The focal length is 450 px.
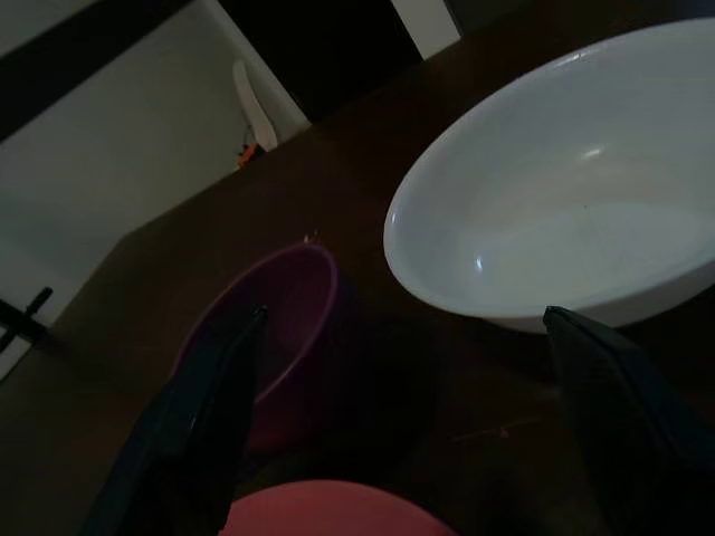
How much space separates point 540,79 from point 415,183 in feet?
0.25

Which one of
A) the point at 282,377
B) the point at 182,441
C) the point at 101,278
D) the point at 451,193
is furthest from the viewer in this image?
the point at 101,278

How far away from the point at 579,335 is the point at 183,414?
0.07 m

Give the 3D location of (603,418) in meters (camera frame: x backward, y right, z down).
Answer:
(-0.080, 0.044, 0.028)

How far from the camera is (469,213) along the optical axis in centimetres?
23.0

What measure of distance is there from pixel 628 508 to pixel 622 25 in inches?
12.92

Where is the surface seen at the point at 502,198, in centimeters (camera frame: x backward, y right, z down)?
(-23.1, 7.4, -3.3)

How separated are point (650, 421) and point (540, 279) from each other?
13.7cm

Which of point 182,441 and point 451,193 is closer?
point 182,441

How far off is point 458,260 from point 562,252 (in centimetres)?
4.6

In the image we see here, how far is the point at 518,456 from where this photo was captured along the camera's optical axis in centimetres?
16.0

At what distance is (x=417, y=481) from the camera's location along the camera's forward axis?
178 mm

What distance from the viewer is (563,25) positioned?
0.35 meters

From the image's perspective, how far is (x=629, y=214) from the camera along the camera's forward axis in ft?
0.64

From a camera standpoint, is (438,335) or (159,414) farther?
(438,335)

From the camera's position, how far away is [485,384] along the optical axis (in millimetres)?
188

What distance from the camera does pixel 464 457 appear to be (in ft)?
0.57

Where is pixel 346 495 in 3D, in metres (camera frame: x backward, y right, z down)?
(-0.151, -0.004, 0.078)

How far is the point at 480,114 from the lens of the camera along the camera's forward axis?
22.2cm

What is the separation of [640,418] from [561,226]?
0.16m

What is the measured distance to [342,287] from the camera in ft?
0.62

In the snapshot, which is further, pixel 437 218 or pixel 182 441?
pixel 437 218

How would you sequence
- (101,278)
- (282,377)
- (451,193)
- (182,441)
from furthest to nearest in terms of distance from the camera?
1. (101,278)
2. (451,193)
3. (282,377)
4. (182,441)
